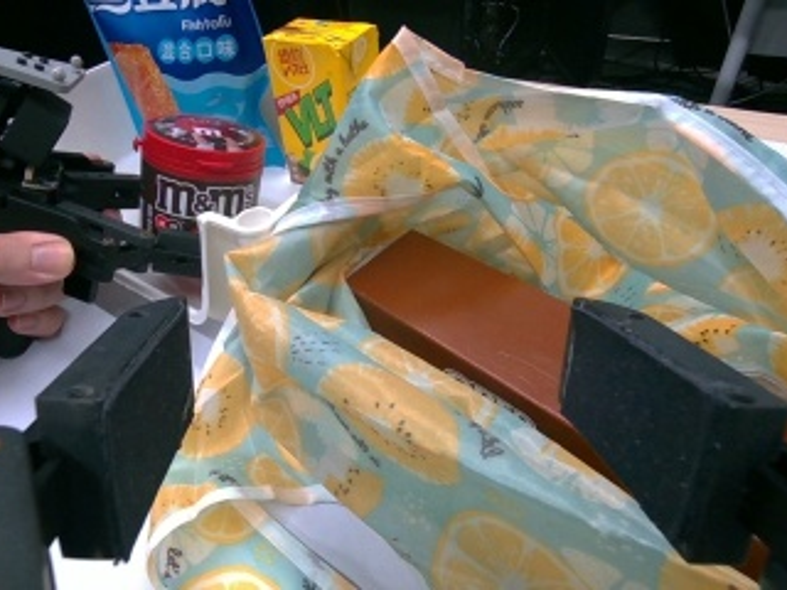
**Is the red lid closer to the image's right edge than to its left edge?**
No

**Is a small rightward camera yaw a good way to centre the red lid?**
No

